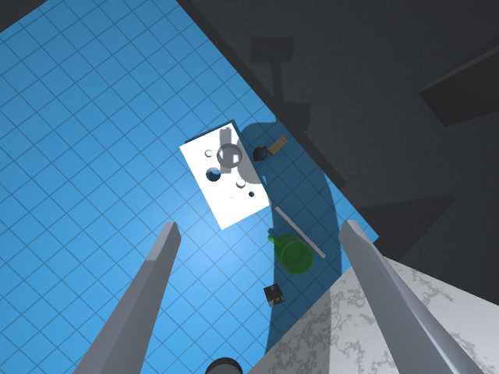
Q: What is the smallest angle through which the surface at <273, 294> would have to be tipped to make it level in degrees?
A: 90
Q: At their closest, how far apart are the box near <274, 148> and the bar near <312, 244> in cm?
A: 12
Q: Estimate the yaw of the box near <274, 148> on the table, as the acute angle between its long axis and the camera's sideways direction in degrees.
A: 44
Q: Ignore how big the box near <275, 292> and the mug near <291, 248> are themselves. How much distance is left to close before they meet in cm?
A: 5
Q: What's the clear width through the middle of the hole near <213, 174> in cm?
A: 3
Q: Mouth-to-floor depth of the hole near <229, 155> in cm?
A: 4
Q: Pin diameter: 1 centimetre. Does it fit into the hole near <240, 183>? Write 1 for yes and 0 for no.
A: 1
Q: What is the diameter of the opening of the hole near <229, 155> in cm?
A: 5
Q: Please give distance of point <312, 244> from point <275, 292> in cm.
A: 14
